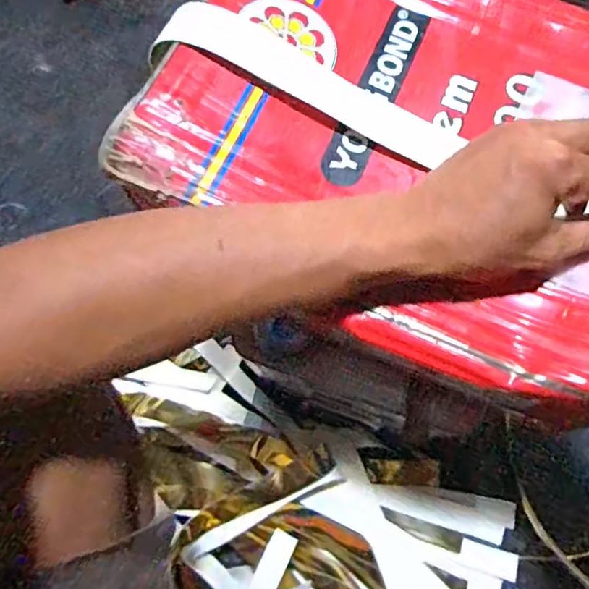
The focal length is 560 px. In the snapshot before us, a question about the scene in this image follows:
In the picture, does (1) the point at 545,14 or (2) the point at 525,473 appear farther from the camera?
(2) the point at 525,473

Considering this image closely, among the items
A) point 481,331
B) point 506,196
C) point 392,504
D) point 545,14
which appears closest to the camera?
point 506,196

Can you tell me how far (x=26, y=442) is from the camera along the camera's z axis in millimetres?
329

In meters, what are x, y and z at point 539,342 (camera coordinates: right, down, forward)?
(0.135, 0.026, 0.304)

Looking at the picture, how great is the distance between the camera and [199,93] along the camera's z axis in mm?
320

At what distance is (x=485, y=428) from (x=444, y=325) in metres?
0.462

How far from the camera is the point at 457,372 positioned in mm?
310

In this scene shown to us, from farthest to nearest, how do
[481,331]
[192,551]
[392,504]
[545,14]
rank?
1. [392,504]
2. [192,551]
3. [545,14]
4. [481,331]

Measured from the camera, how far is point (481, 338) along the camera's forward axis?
309mm

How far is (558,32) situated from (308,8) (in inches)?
6.64

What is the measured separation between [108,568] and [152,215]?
26.2 centimetres

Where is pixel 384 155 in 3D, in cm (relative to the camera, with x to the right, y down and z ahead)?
(5.6, -8.7, 33.5)

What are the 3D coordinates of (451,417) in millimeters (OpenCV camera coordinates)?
(201, 150, 721)

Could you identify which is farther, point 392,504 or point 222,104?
point 392,504

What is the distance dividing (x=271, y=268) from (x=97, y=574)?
0.855 ft

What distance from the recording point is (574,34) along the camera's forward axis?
0.339 metres

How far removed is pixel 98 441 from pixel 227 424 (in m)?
0.311

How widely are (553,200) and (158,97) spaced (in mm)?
221

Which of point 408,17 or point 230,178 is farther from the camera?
point 408,17

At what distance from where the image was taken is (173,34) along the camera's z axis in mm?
326

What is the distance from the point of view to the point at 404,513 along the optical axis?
27.73 inches

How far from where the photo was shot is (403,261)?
0.272 m

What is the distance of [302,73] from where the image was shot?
0.333 m
